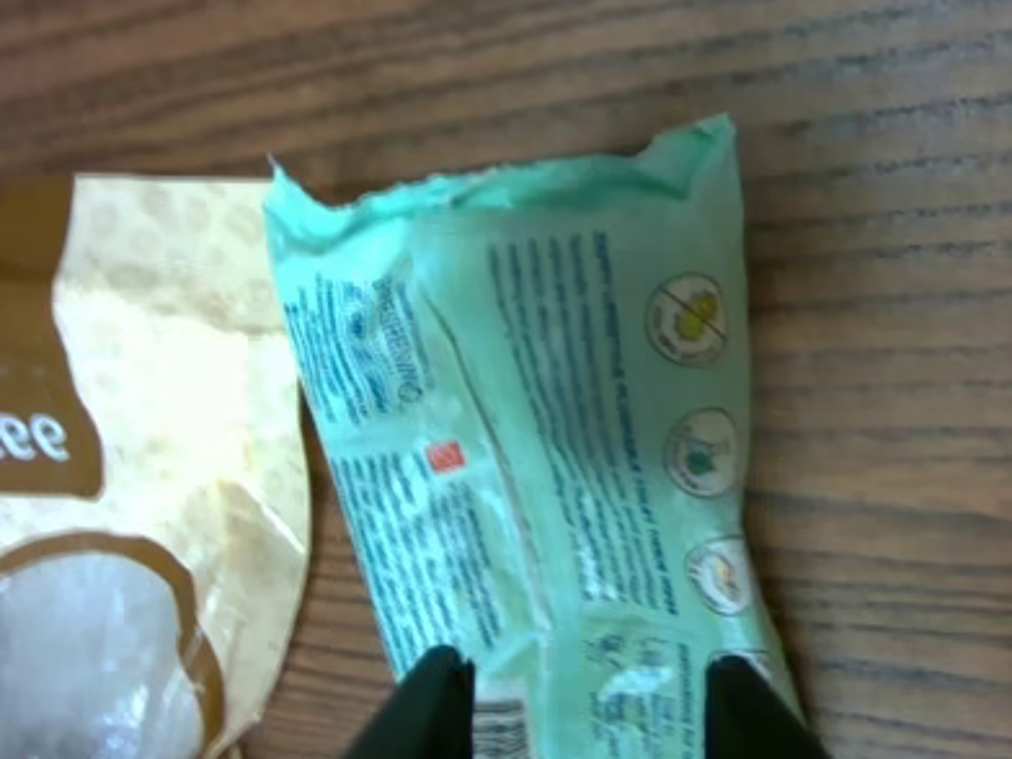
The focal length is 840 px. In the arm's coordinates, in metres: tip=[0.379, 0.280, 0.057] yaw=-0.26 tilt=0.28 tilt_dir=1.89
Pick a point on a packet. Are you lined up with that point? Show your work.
Packet: pixel (525, 465)
Where the gripper would land: (648, 571)
Error right in the image: about -0.020 m
Error up in the image: about 0.015 m
Image right, in the arm's axes = (cos(yaw), sin(yaw)) = (cos(-0.26), sin(-0.26)) = (0.966, -0.257)
Image up, in the arm's axes = (-sin(yaw), cos(yaw)) = (0.257, 0.966)
Move = error right * image right + error up * image up = -0.020 * (0.966, -0.257) + 0.015 * (0.257, 0.966) = (-0.015, 0.020) m
Target = tip + move = (0.379, 0.280) + (-0.015, 0.020) = (0.364, 0.300) m
Distance to move = sqrt((-0.015)^2 + 0.020^2) = 0.025 m
Lined up (within 0.02 m)? 0.025 >= 0.02, so no
